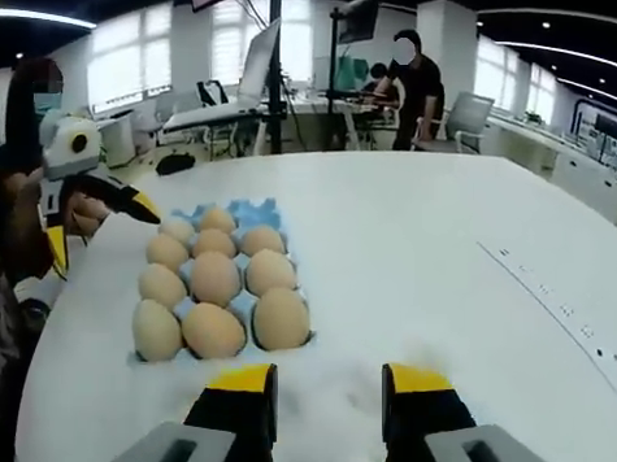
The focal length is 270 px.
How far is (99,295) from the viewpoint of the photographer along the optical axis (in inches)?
9.46

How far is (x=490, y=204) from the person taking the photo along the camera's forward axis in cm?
45.1

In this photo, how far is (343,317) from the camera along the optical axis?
0.233m

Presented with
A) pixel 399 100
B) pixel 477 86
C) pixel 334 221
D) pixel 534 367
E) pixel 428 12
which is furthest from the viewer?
pixel 477 86

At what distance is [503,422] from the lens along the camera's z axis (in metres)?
0.126

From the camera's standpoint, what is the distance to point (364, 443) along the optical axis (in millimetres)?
118

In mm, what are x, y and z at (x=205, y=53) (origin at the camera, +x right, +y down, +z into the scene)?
(-1555, -2599, 3218)

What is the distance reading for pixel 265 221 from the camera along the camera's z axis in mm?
316

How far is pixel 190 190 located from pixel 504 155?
293.7cm

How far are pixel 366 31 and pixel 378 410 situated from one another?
70.41 inches

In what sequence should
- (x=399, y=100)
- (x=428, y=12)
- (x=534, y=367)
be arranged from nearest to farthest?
1. (x=534, y=367)
2. (x=399, y=100)
3. (x=428, y=12)

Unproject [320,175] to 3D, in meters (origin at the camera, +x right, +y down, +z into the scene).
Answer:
(0.022, -0.109, 0.536)

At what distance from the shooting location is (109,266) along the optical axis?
0.935ft

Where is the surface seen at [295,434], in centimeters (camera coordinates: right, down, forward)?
(-1.0, 11.4, 12.3)

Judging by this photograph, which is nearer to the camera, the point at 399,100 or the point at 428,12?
the point at 399,100

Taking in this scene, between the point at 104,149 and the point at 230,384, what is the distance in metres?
4.031

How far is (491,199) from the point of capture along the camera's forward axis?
1.551ft

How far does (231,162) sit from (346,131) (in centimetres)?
182.4

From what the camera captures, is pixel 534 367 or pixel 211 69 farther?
pixel 211 69

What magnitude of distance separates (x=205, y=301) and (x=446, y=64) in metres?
4.465

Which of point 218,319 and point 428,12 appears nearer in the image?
point 218,319

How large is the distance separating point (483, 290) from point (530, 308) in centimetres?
6.4

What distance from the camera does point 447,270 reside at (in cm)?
28.7
